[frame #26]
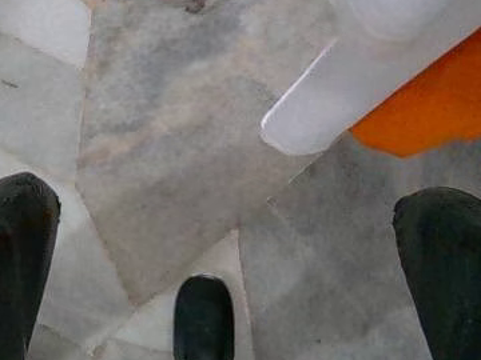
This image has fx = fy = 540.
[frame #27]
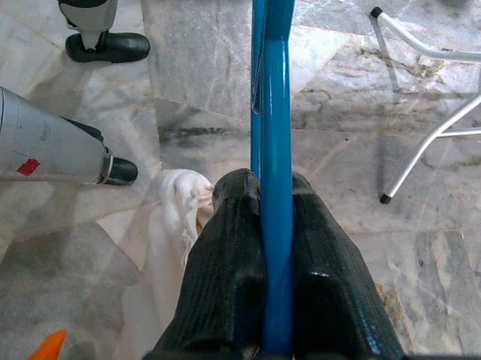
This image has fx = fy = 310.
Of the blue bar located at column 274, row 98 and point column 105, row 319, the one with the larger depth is point column 105, row 319.
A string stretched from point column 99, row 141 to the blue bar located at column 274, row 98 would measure 39.6 centimeters.
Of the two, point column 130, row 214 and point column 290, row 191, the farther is point column 130, row 214.
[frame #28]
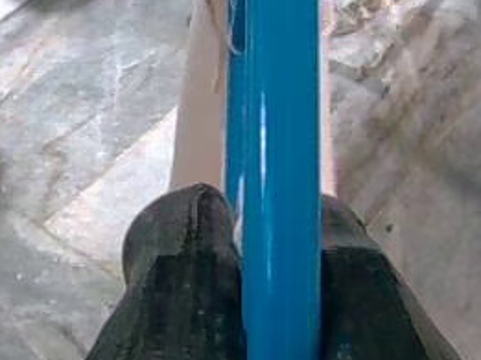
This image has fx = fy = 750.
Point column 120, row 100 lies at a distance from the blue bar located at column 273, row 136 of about 98.2 centimeters.
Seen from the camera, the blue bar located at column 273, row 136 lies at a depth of 6.9 centimeters.
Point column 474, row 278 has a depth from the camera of 92.5 centimeters.
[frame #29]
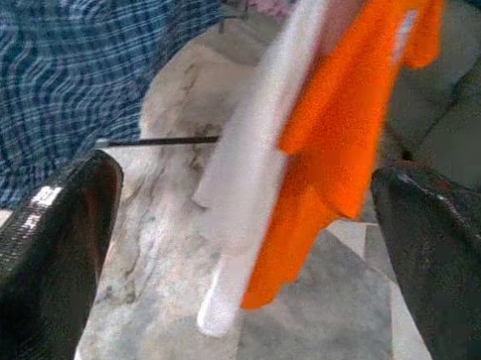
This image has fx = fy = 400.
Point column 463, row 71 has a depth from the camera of 91.8 centimeters.
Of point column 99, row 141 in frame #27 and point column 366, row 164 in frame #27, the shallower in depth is point column 99, row 141 in frame #27.
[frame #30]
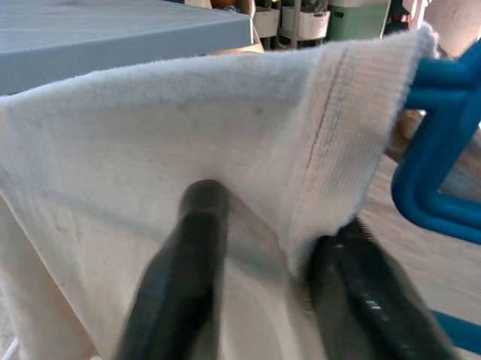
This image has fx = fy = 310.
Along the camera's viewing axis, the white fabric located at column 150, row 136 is 8.8 centimeters out.
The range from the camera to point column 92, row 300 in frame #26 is 63.9 centimeters.
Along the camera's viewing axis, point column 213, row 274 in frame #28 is 7.1 centimeters out.
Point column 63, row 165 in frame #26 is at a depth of 64.3 centimeters.
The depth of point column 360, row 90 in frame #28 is 106.9 centimeters.
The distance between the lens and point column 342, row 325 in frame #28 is 6.6 centimeters.
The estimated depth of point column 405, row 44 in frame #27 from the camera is 96.1 centimeters.
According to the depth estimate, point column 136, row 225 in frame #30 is 12.0 centimeters from the camera.
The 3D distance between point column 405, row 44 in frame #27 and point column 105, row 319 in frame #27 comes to 116.8 centimeters.
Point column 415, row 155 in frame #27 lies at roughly 85.1 centimeters from the camera.
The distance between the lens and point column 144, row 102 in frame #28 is 103.2 centimeters.
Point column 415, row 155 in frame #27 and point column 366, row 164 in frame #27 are 13.1 centimeters apart.
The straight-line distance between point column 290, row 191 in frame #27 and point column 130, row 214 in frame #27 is 74.0 centimeters.
